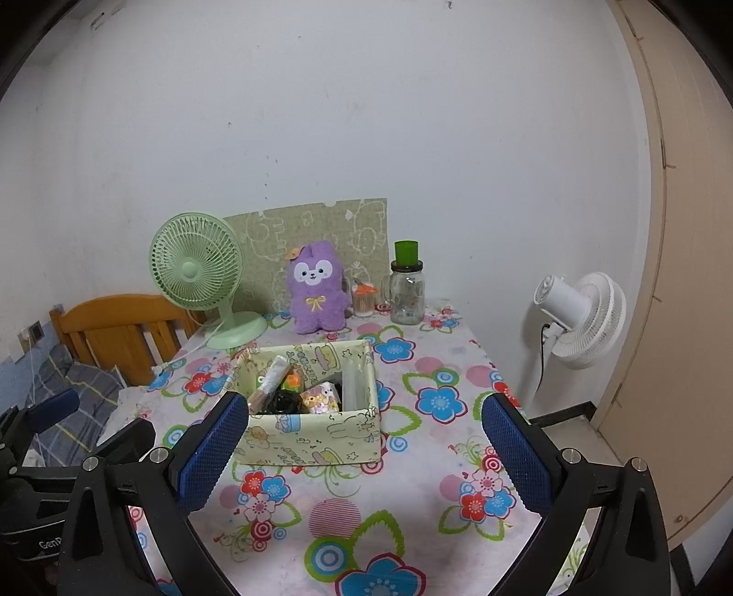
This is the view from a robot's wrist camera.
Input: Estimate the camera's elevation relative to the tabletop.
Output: The camera is at 12.2 inches.
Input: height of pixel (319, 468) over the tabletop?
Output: It's 0.0 inches up.
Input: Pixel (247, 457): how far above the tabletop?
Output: Its height is 1.1 inches.
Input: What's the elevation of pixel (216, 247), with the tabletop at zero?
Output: Its height is 9.3 inches.
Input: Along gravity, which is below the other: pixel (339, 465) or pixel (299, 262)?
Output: Pixel (339, 465) is lower.
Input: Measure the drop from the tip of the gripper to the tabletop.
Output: The tips are 8.7 inches up.
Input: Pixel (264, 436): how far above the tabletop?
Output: It's 2.8 inches up.
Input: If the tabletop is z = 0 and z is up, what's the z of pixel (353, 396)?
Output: Its height is 3.1 inches.
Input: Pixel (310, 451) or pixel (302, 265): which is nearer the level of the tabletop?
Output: It's pixel (310, 451).
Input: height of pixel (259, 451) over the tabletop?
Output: It's 1.6 inches up.
